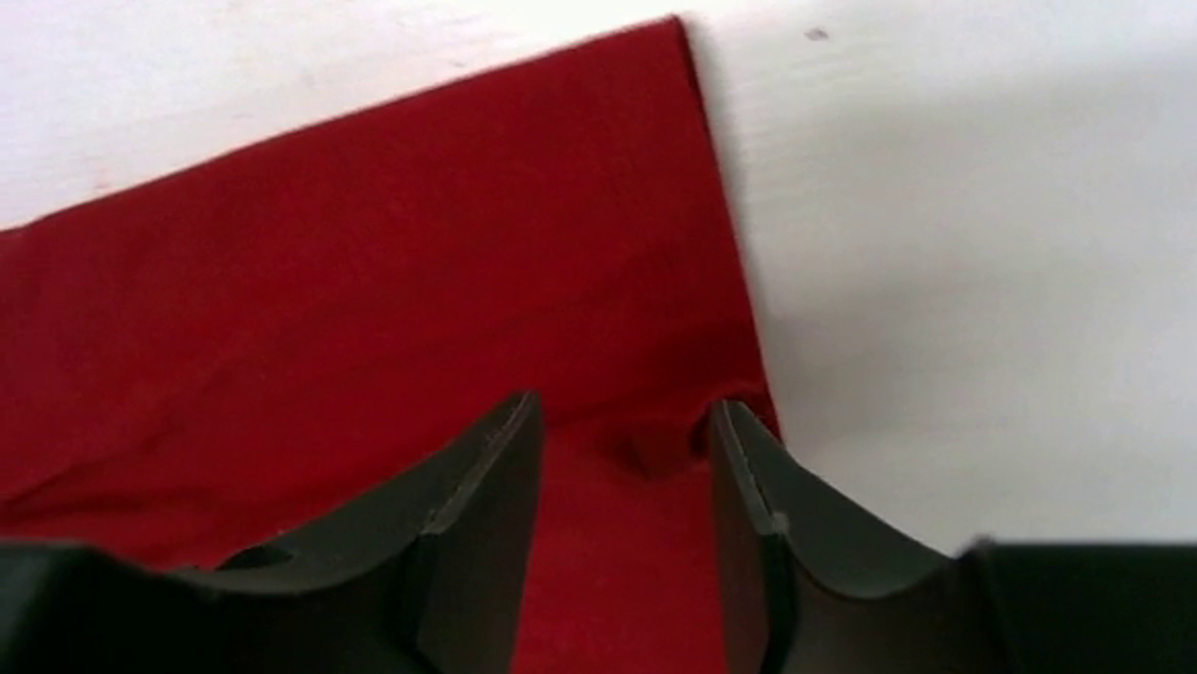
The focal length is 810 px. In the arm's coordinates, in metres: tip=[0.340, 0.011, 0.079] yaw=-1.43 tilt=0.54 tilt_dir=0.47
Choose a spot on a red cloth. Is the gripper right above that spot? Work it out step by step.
Red cloth: pixel (372, 281)
Spot straight below the gripper: (671, 326)
Error right in the picture ≈ -0.072 m
Error up in the picture ≈ 0.009 m
Picture right, in the arm's axes = (cos(yaw), sin(yaw)) = (cos(-1.43), sin(-1.43)) = (0.140, -0.990)
Picture up, in the arm's axes = (-sin(yaw), cos(yaw)) = (0.990, 0.140)
Move = error right · picture right + error up · picture up = -0.072 · (0.140, -0.990) + 0.009 · (0.990, 0.140) = (-0.001, 0.073) m
Goal = tip + move = (0.340, 0.011) + (-0.001, 0.073) = (0.339, 0.084) m
Distance to move = √((-0.001)² + 0.073²) = 0.073 m
Lined up (within 0.02 m)? 0.073 ≥ 0.02, so no
